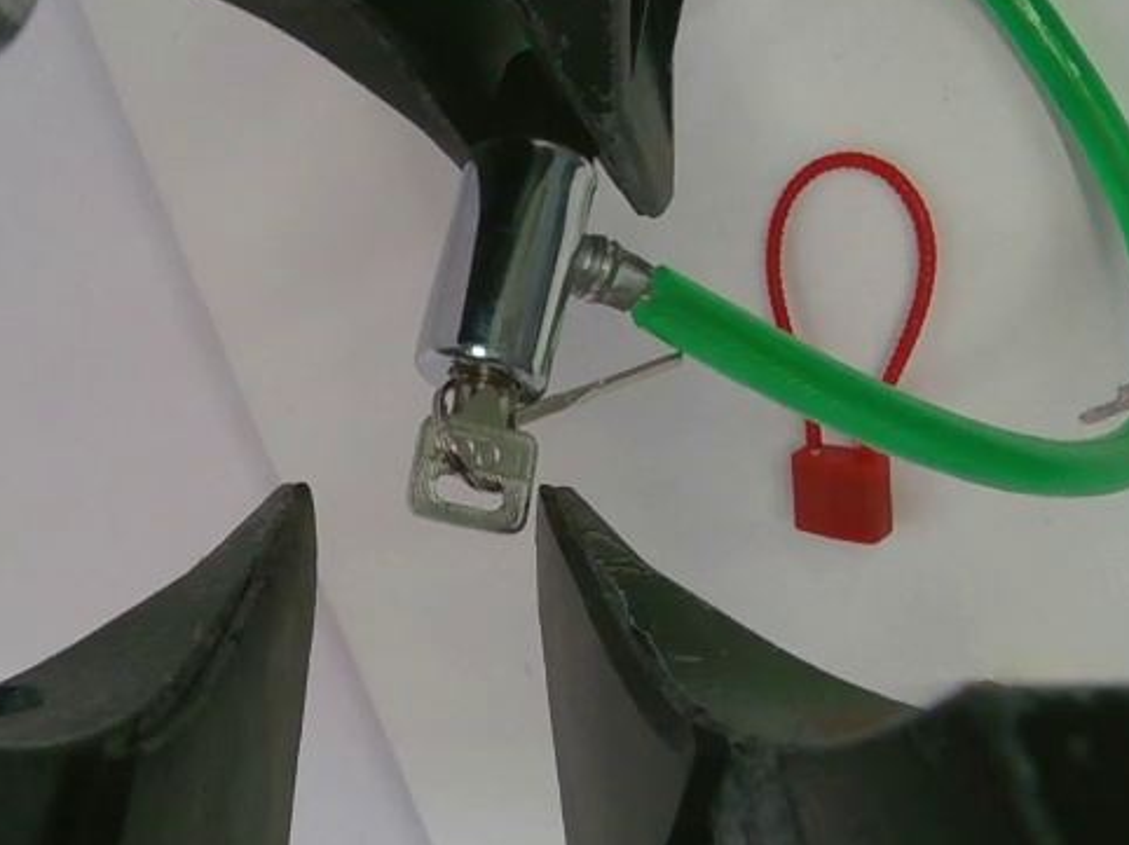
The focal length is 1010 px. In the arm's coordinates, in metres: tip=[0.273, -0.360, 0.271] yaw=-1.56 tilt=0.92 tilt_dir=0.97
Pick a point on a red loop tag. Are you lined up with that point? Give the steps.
Red loop tag: at (842, 476)
Going straight down, the gripper lands at: (444, 496)
Error right in the image ≈ -0.041 m (as if seen from straight overhead; perspective puts the point's pixel right of the landing spot)
Error up in the image ≈ -0.102 m
Image right, in the arm's axes = (cos(yaw), sin(yaw)) = (cos(-1.56), sin(-1.56)) = (0.011, -1.000)
Image up, in the arm's axes = (-sin(yaw), cos(yaw)) = (1.000, 0.011)
Move = error right × image right + error up × image up = -0.041 × (0.011, -1.000) + (-0.102) × (1.000, 0.011) = (-0.102, 0.040) m
New position = tip + move = (0.273, -0.360) + (-0.102, 0.040) = (0.171, -0.320) m
Distance to move = √((-0.102)² + 0.040²) = 0.110 m
Lined up (within 0.02 m)? 0.110 ≥ 0.02, so no
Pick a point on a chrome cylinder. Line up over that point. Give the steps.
Chrome cylinder: at (495, 310)
Going straight down, the gripper lands at: (444, 496)
Error right in the image ≈ -0.006 m (as if seen from straight overhead; perspective puts the point's pixel right of the landing spot)
Error up in the image ≈ 0.025 m
Image right, in the arm's axes = (cos(yaw), sin(yaw)) = (cos(-1.56), sin(-1.56)) = (0.011, -1.000)
Image up, in the arm's axes = (-sin(yaw), cos(yaw)) = (1.000, 0.011)
Move = error right × image right + error up × image up = -0.006 × (0.011, -1.000) + 0.025 × (1.000, 0.011) = (0.025, 0.006) m
New position = tip + move = (0.273, -0.360) + (0.025, 0.006) = (0.298, -0.354) m
Distance to move = √(0.025² + 0.006²) = 0.026 m
Lined up already (within 0.02 m)? 0.026 ≥ 0.02, so no
